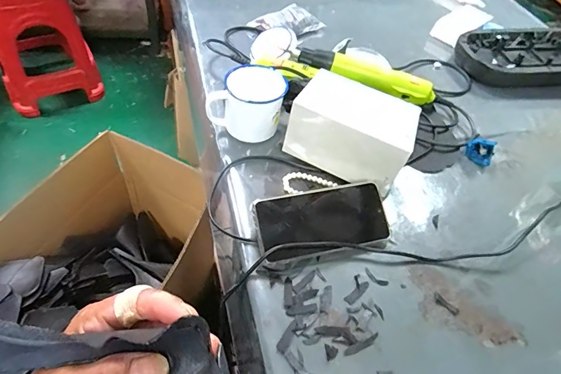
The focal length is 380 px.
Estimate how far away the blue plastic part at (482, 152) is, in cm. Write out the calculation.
Edges: (465, 146), (493, 154)
Actual size across the line of sight ≈ 4.4 cm
Apparent size = sqrt((493 - 465)^2 + (154 - 146)^2) = 29 px
Distance from the camera = focal length * actual size / apparent size = 380 * 4.4 / 29 = 57.7 cm
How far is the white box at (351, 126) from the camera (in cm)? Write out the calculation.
Edges: (292, 104), (411, 154)
Actual size across the line of sight ≈ 17.9 cm
Apparent size = sqrt((411 - 292)^2 + (154 - 104)^2) = 129 px
Distance from the camera = focal length * actual size / apparent size = 380 * 17.9 / 129 = 52.7 cm
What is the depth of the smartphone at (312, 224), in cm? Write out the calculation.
Edges: (257, 235), (384, 210)
Actual size across the line of sight ≈ 15.9 cm
Apparent size = sqrt((384 - 257)^2 + (235 - 210)^2) = 129 px
Distance from the camera = focal length * actual size / apparent size = 380 * 15.9 / 129 = 46.8 cm
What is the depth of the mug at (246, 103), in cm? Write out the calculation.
Edges: (205, 103), (282, 103)
Actual size across the line of sight ≈ 11.3 cm
Apparent size = 282 - 205 = 77 px
Distance from the camera = focal length * actual size / apparent size = 380 * 11.3 / 77 = 55.8 cm
